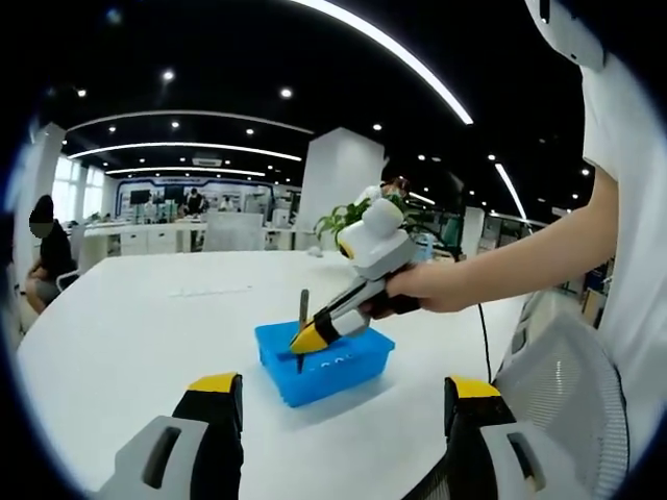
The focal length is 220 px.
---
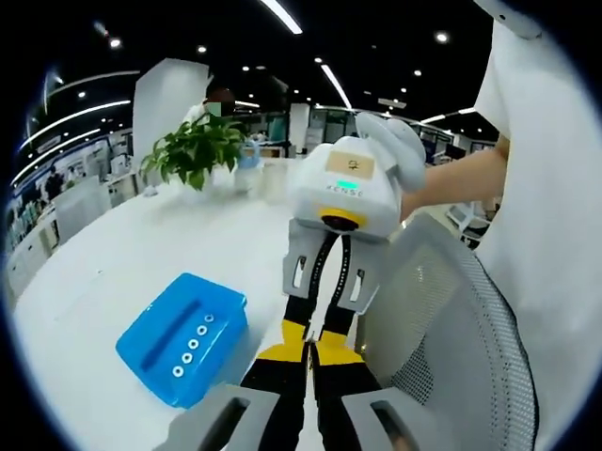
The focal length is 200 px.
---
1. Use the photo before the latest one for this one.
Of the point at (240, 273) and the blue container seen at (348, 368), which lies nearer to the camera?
The blue container seen at (348, 368)
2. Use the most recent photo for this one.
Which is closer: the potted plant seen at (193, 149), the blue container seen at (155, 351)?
The blue container
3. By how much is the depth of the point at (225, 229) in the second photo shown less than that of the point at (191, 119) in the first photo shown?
190.3 centimeters
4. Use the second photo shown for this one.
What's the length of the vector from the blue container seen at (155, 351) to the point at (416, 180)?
33.7 centimeters
